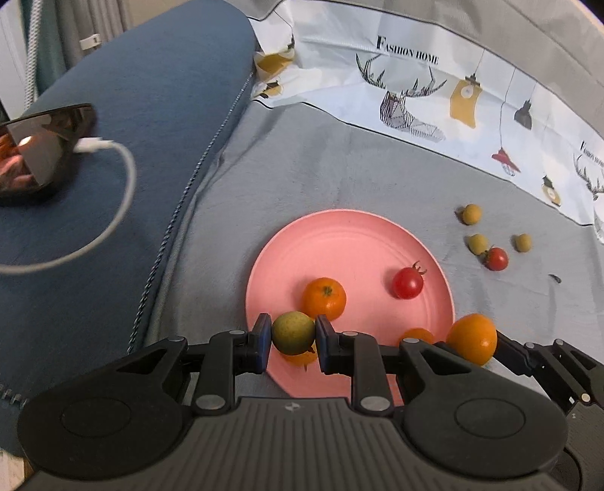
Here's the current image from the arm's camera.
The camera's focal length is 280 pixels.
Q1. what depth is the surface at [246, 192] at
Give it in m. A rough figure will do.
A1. Roughly 0.29 metres

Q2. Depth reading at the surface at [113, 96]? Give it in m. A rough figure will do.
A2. Roughly 0.16 metres

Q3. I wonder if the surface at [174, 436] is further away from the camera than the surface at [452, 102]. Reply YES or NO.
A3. NO

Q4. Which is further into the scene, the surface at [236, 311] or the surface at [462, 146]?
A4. The surface at [462, 146]

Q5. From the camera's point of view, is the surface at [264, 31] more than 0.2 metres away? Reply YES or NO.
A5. YES

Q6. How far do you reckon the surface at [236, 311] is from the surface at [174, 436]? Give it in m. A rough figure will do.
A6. Roughly 0.19 metres

